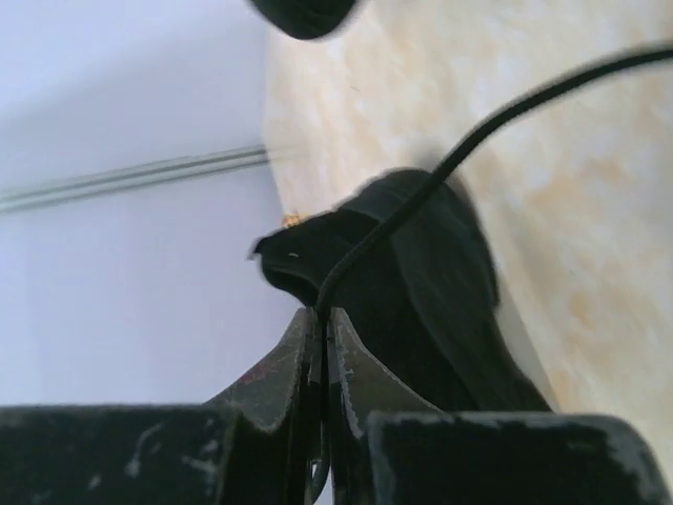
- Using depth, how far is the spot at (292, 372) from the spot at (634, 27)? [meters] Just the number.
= 0.148
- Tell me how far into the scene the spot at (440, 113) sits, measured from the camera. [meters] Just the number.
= 0.259
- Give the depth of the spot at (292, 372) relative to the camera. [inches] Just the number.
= 3.6
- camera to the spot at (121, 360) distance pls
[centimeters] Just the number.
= 74.9
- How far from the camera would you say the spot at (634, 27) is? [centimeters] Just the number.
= 14.1
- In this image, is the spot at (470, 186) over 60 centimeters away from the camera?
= Nope.
